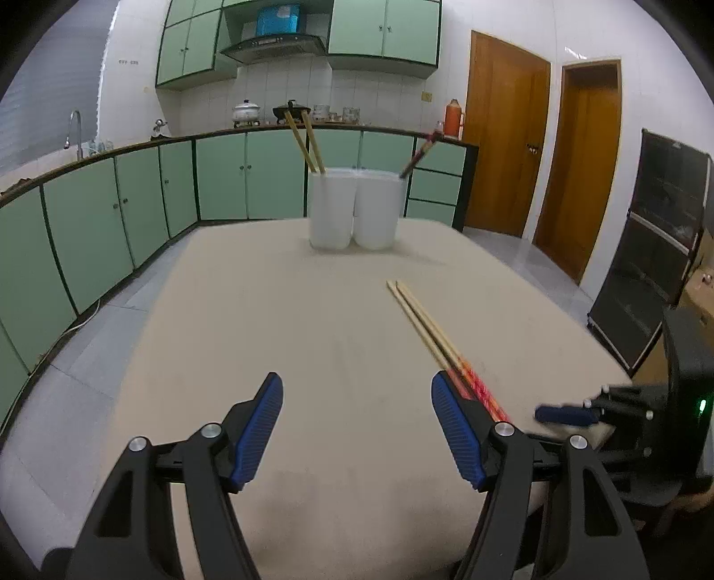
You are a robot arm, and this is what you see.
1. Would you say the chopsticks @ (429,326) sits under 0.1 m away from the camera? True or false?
False
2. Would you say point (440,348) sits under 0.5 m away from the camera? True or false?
True
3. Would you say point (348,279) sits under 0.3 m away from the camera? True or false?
False
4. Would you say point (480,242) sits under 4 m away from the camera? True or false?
True
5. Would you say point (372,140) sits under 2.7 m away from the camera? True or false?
True
